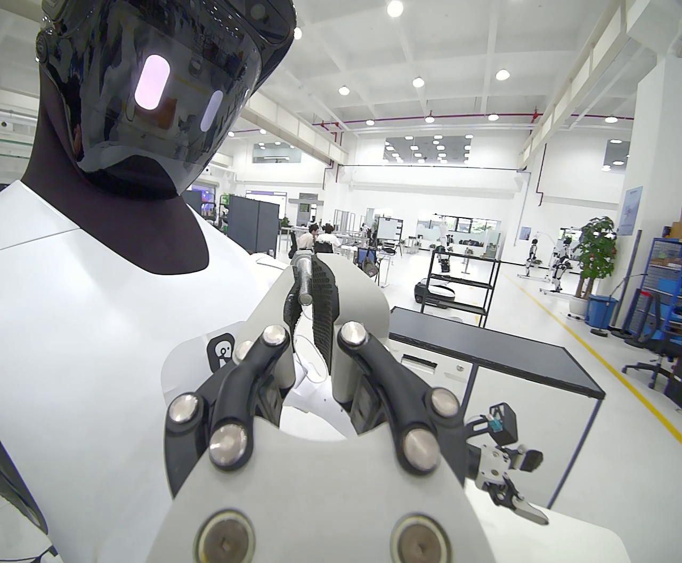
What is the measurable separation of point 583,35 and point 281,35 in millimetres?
5854

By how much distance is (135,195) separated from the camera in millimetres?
231

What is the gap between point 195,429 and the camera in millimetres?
65

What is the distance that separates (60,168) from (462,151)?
799.5 cm

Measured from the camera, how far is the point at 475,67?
432.5 centimetres

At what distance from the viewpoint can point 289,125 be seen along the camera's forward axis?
6.233 m

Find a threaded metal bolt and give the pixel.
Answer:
(305, 280)

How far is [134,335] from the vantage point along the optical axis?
17.9cm

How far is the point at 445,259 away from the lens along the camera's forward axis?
4116mm

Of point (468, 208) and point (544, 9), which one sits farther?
point (468, 208)

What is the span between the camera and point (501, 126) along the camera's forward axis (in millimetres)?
5757

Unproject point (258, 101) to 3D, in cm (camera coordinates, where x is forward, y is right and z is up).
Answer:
(562.1, -156.1, 378.3)

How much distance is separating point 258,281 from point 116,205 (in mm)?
151

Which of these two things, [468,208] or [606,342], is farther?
[468,208]

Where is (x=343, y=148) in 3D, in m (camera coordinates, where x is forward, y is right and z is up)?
(7.432, 0.400, 3.595)

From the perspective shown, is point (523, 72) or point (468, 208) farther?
point (468, 208)

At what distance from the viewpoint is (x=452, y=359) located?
2.921 ft

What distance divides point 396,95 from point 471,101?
1.692 metres
